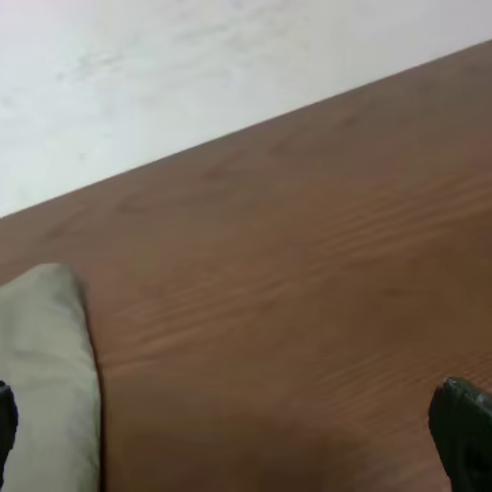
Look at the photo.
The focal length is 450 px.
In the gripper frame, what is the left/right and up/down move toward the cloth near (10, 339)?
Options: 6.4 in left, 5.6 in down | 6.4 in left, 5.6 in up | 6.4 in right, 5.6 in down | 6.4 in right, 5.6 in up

6.4 in left, 5.6 in down

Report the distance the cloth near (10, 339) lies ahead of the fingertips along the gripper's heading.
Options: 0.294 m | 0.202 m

0.202 m

